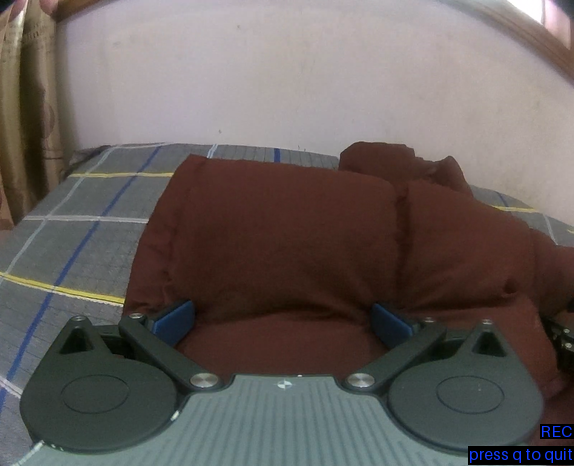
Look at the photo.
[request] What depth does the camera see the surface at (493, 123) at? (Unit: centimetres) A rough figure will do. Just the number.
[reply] 34
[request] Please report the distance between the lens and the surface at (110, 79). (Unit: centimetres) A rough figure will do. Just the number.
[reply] 35
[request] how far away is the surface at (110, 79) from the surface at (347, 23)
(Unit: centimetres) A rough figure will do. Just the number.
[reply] 43
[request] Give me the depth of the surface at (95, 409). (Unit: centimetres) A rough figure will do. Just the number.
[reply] 4
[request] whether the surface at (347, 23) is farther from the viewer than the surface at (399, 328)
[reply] Yes.
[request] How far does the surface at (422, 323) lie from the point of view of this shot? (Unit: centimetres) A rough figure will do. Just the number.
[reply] 10
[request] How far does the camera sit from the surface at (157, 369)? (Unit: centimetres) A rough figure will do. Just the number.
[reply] 6
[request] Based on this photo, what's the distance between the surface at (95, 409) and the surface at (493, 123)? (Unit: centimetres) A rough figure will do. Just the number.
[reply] 57
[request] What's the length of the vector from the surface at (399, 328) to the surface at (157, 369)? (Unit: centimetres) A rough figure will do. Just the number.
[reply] 10
